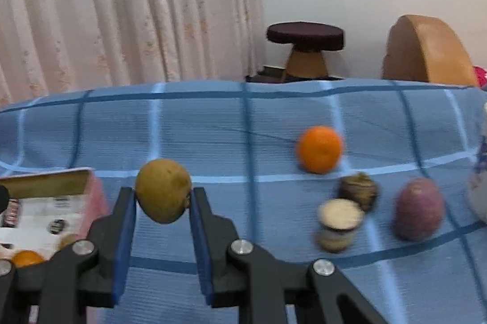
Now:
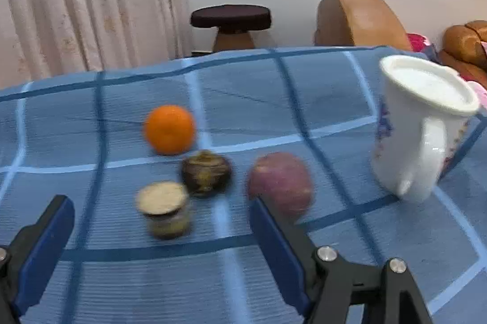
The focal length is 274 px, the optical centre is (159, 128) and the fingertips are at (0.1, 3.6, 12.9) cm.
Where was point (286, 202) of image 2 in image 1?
[429, 221]
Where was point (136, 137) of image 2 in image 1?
[282, 153]
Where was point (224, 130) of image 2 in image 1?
[358, 153]
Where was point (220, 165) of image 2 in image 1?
[372, 186]
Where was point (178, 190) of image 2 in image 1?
[352, 207]
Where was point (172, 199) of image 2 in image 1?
[350, 215]
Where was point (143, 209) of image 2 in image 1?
[329, 223]
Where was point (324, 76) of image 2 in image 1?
[433, 111]
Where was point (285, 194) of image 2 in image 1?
[430, 214]
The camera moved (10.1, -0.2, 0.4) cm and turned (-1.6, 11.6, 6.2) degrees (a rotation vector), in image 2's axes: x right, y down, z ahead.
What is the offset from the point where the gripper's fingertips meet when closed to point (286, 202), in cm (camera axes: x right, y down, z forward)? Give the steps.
In image 1: (429, 221)
Lens distortion: too large to triangulate
Estimated depth ≈ 15.1 cm
Right of the camera ≈ 7.8 cm
Down from the camera ≈ 4.6 cm
Offset = (right, down, depth) − fingertips = (7.8, 4.6, 15.1) − (0.1, 3.6, 12.9) = (7.7, 1.0, 2.2) cm
Between the fingers? no
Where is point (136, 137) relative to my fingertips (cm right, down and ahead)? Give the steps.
In image 1: (282, 153)
Lens distortion: too large to triangulate
Estimated depth ≈ 28.8 cm
Right of the camera = (x − centre x) × depth ÷ focal length = (136 − 159) × 28.8 ÷ 274 = -2.4 cm
Down from the camera = (y − centre y) × depth ÷ focal length = (137 − 128) × 28.8 ÷ 274 = 0.9 cm
Offset = (right, down, depth) − fingertips = (-2.4, 0.9, 28.8) − (0.1, 3.6, 12.9) = (-2.5, -2.7, 15.9) cm
Between the fingers? no
